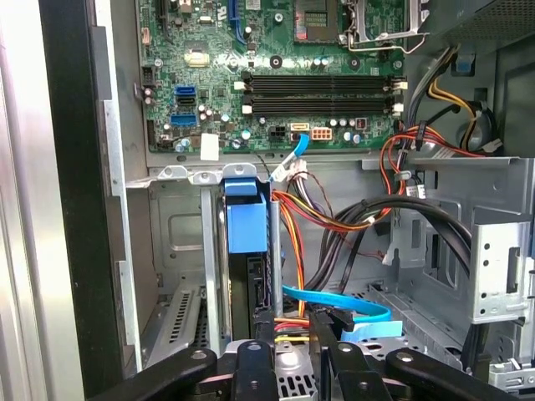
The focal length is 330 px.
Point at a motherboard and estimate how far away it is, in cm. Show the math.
Location: (255, 73)
Endpoints: (141, 76), (401, 76)
Size in pixels = 401 − 141 = 260 px
Actual size ≈ 24.5 cm
Depth = focal length × actual size / size in pixels = 330 × 24.5 / 260 = 31.1 cm
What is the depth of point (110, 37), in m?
0.15
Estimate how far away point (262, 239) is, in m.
0.18
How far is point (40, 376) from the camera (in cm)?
34.0
